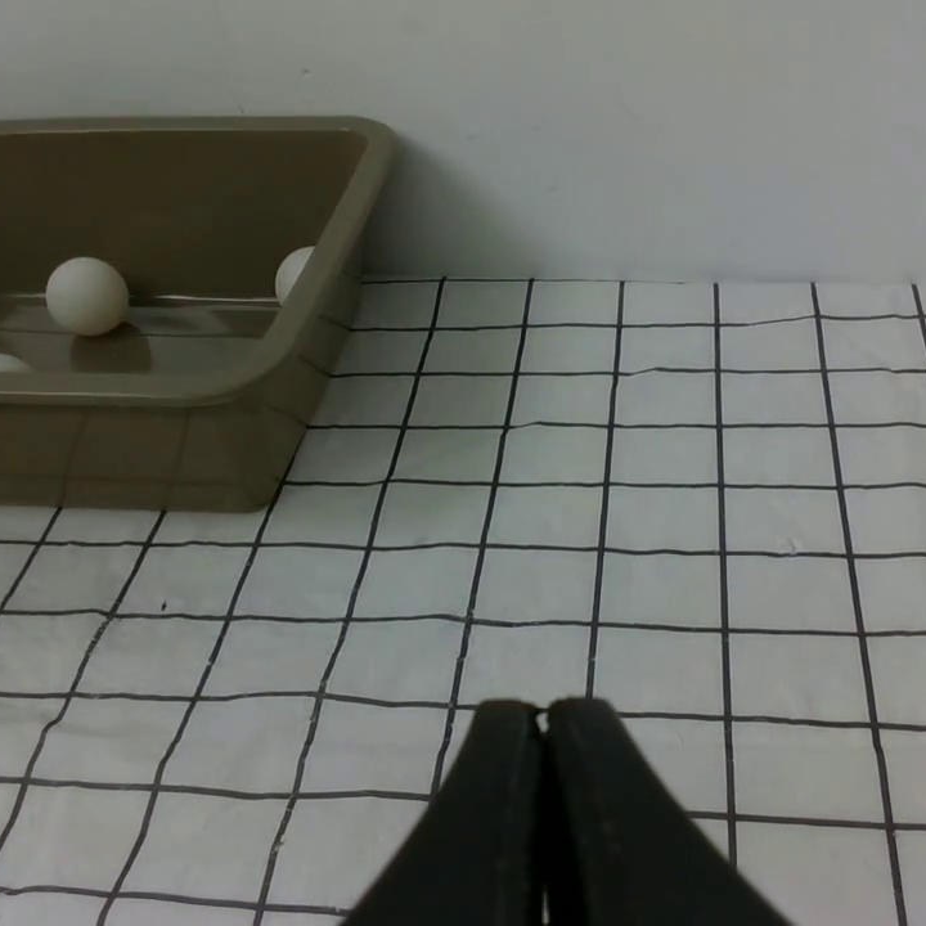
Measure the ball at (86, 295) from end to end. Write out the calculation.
Actual size ≈ 3.9 cm
Edge pixels: (86, 257), (86, 335)
Apparent size = 335 − 257 = 78 px
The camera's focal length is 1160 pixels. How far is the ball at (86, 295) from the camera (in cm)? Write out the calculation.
Distance = focal length × actual size ÷ apparent size = 1160 × 3.9 ÷ 78 = 58.0 cm
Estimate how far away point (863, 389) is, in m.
0.528
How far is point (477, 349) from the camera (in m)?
0.580
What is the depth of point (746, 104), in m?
0.542
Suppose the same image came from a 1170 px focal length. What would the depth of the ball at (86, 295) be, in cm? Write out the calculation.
Distance = focal length × actual size ÷ apparent size = 1170 × 3.9 ÷ 78 = 58.5 cm
